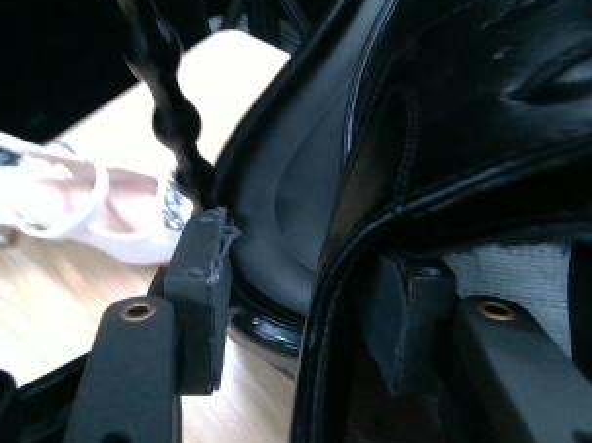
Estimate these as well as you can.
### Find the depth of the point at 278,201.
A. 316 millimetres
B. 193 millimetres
B

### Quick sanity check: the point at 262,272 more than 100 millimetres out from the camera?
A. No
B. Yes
B

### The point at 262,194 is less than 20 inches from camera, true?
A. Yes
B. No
A

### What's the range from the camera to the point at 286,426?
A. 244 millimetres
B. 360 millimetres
A

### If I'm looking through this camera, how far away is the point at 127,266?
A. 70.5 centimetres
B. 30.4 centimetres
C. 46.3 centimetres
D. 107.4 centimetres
B

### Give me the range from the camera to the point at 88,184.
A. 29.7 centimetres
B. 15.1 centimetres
A

